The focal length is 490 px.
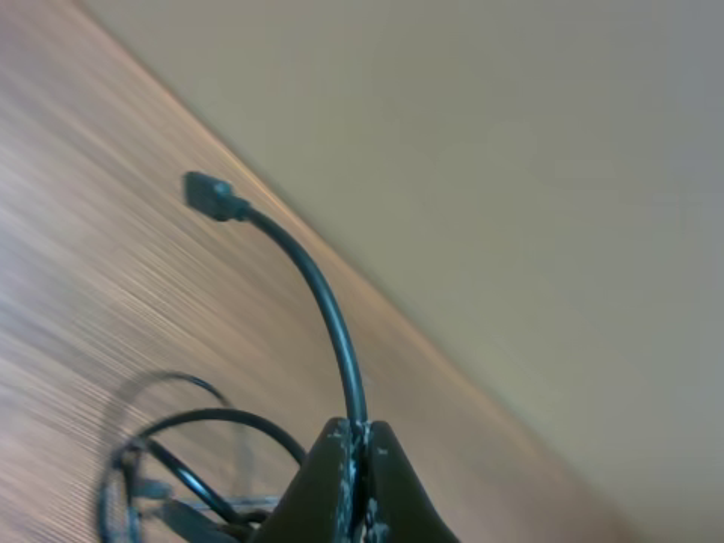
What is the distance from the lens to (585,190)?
38.8 cm

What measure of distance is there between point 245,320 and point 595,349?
0.35 m

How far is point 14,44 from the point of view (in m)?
0.38

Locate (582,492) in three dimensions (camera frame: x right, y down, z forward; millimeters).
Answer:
(301, 301, 660)

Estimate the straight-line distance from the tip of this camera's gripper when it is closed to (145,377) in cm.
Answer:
30.2

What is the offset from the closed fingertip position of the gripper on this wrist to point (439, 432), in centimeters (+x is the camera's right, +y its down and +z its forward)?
(8.4, 13.8, 42.8)

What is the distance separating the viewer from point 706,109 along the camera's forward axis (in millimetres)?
319

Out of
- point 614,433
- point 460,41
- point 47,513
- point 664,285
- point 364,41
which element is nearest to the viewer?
point 47,513

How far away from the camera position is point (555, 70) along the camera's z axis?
13.18 inches

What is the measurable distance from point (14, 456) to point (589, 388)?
52.9cm

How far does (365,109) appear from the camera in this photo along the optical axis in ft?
1.33

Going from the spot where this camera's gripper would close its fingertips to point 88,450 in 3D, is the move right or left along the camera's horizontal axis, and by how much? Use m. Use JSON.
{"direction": "left", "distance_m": 0.175}

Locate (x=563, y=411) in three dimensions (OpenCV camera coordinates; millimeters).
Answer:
(244, 169, 589)

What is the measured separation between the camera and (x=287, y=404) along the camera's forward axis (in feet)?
1.37

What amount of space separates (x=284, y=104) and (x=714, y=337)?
1.449 feet

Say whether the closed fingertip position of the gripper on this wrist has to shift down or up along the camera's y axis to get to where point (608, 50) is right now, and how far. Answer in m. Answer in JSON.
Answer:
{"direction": "up", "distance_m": 0.178}

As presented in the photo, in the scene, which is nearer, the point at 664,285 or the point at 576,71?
the point at 576,71

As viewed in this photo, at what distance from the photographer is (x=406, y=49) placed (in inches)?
14.16

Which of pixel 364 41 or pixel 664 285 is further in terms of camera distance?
pixel 664 285

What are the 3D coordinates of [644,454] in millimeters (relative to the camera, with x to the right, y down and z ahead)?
(348, 225, 595)

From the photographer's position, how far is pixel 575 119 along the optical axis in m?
0.35

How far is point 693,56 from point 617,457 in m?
0.50

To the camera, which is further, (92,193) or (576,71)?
(92,193)

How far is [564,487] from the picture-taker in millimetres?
636

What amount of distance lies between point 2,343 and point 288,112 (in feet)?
0.91

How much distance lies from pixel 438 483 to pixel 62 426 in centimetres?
34.8

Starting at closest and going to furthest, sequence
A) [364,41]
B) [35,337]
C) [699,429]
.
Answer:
[35,337], [364,41], [699,429]
